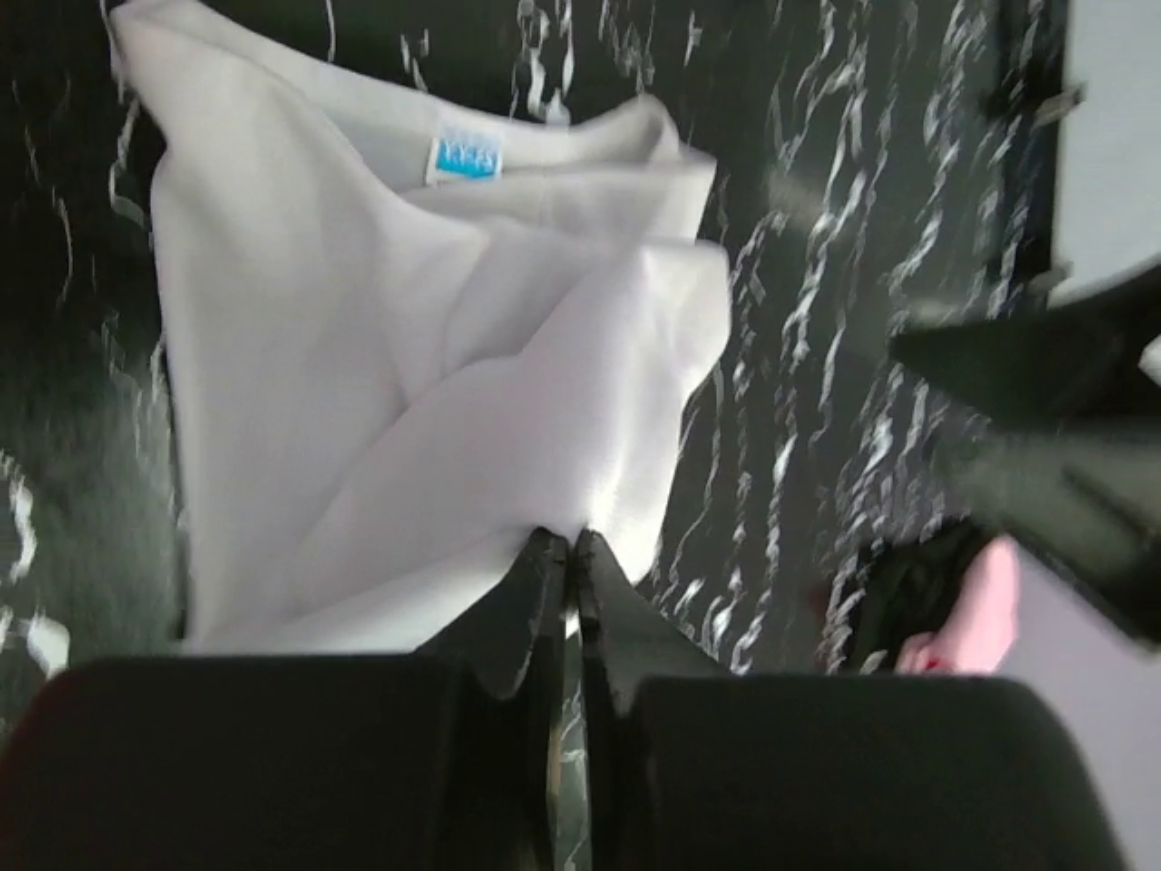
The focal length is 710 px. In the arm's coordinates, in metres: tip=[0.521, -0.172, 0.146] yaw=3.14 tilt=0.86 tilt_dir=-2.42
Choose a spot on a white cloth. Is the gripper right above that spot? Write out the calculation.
White cloth: at (421, 372)
Going straight down, the gripper lands at: (463, 473)
Error right in the image ≈ 0.013 m (as if seen from straight overhead; perspective puts the point's pixel left of the landing spot)
Error up in the image ≈ 0.016 m
Image right, in the arm's axes = (cos(yaw), sin(yaw)) = (cos(3.14), sin(3.14)) = (-1.000, 0.002)
Image up, in the arm's axes = (-sin(yaw), cos(yaw)) = (-0.002, -1.000)
Move = error right × image right + error up × image up = 0.013 × (-1.000, 0.002) + 0.016 × (-0.002, -1.000) = (-0.013, -0.016) m
New position = tip + move = (0.521, -0.172) + (-0.013, -0.016) = (0.508, -0.188) m
Distance to move = √((-0.013)² + (-0.016)²) = 0.021 m
Lined up (within 0.02 m)? 0.021 ≥ 0.02, so no
